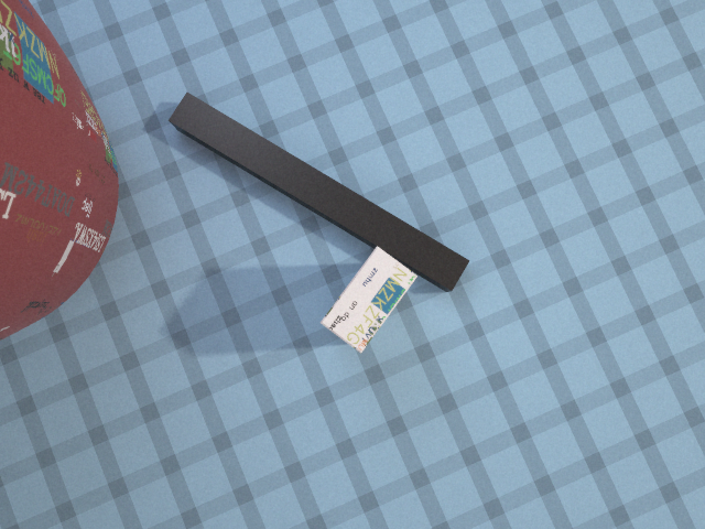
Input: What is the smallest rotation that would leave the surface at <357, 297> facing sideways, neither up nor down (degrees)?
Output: ~90°
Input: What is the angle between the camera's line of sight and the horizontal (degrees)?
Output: ~85°
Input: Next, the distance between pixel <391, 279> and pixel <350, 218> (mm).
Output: ~82mm
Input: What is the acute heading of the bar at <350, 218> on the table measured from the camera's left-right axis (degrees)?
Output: ~31°
